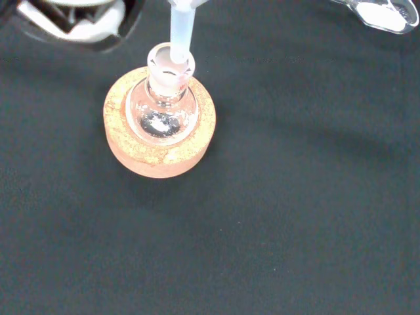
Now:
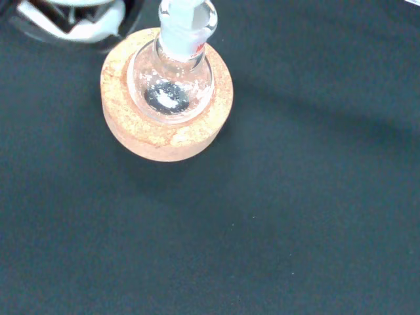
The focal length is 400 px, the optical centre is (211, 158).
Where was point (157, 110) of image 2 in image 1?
[151, 135]
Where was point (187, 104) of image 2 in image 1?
[177, 127]
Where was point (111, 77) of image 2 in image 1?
[112, 109]
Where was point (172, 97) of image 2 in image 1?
[164, 122]
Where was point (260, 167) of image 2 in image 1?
[243, 178]
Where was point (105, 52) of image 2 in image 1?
[106, 87]
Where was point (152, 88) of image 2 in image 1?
[146, 118]
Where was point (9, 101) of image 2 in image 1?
[26, 133]
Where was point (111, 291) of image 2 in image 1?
[117, 290]
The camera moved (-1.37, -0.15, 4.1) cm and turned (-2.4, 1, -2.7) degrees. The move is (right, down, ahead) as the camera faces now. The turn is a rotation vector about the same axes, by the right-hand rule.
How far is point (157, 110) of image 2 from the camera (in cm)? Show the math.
In image 1: (151, 135)
Lens distortion: small
Without the rotation = (151, 135) rotated by (2.4, -1, 2.7) degrees = (145, 115)
Shift in x = 145 - 157 = -12 px
Pixels from centre = 145 - 211 = -66 px
Depth = (focal length · move right - pixels from centre · move ahead) / shift = (400 · (-1.37) - (-66) · 4.1) / (-12) = (-548 - (-270.6)) / (-12) = -277.4 / (-12) = 23.1 cm
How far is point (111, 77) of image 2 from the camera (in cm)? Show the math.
In image 1: (112, 109)
Lens distortion: small
Without the rotation = (112, 109) rotated by (2.4, -1, 2.7) degrees = (107, 87)
Shift in y = 87 - 77 = 10 px
Pixels from centre = 87 - 158 = -71 px
Depth = (focal length · move down - pixels from centre · move ahead) / shift = (400 · (-0.15) - (-71) · 4.1) / 10 = (-60 - (-291.1)) / 10 = 231.1 / 10 = 23.1 cm
